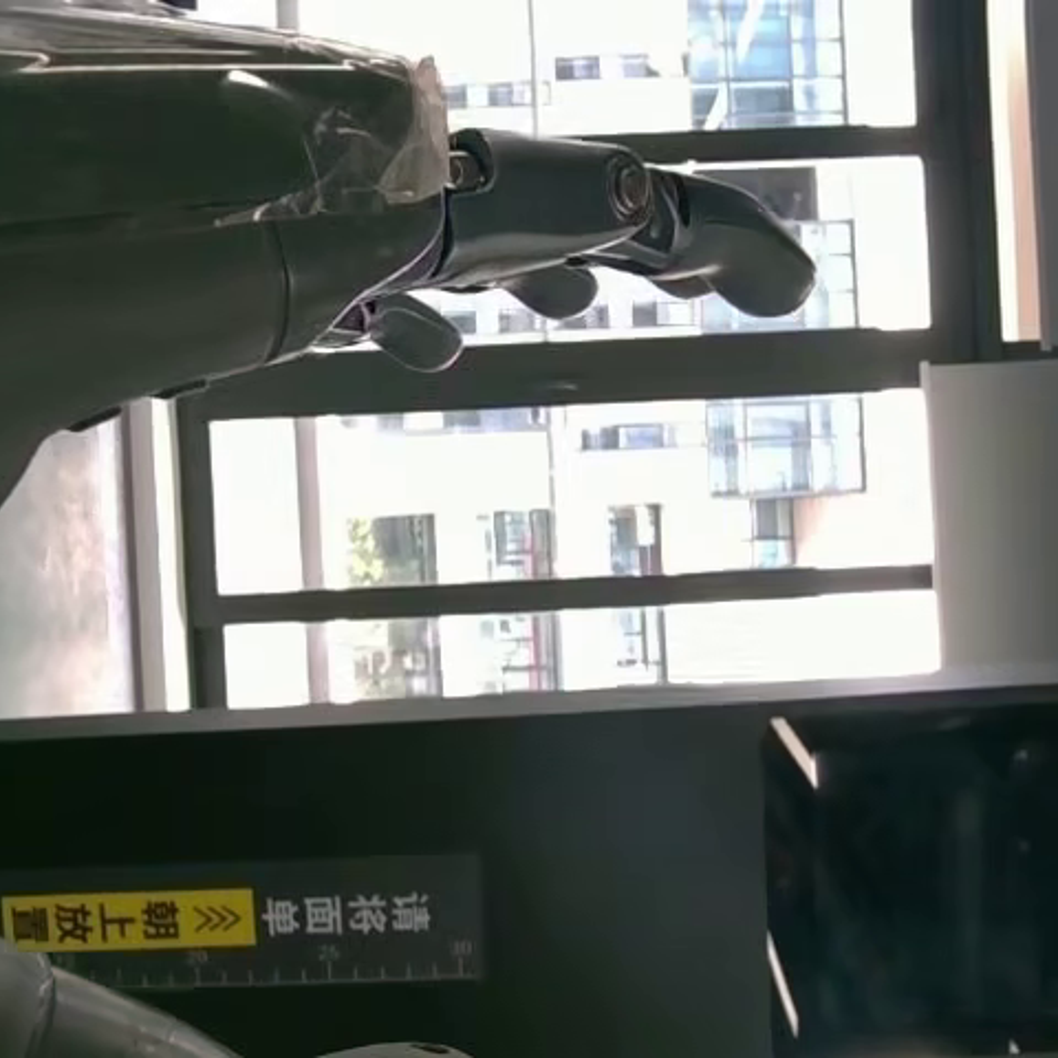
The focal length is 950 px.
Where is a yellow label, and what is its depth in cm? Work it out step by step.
Location: (67, 920)
Endpoints: (3, 925), (254, 918)
Size in pixels = √((254 - 3)² + (925 - 918)²) = 251 px
Actual size ≈ 8.2 cm
Distance from the camera = focal length × actual size / size in pixels = 950 × 8.2 / 251 = 31.0 cm
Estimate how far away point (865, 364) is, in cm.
194.5
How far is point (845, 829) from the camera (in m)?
0.308
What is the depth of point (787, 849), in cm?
30.8
